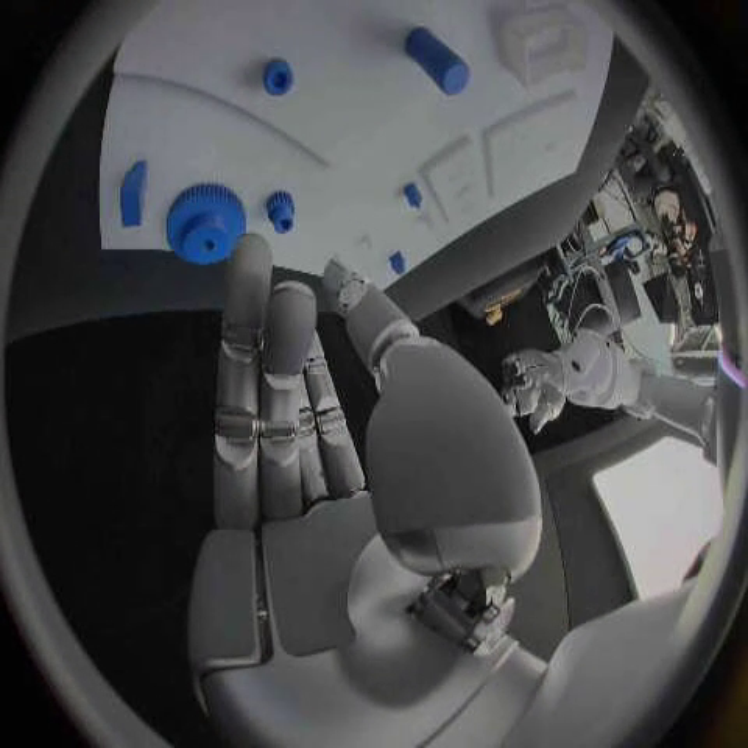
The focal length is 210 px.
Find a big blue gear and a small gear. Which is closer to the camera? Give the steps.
Big blue gear: pixel (206, 223), depth ≈ 9.8 cm
Small gear: pixel (281, 211), depth ≈ 12.5 cm
Comparison: 9.8 < 12.5
Closer to the camera: big blue gear
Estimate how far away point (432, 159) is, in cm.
14.2
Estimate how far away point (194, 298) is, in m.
0.18
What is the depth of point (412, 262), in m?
0.32
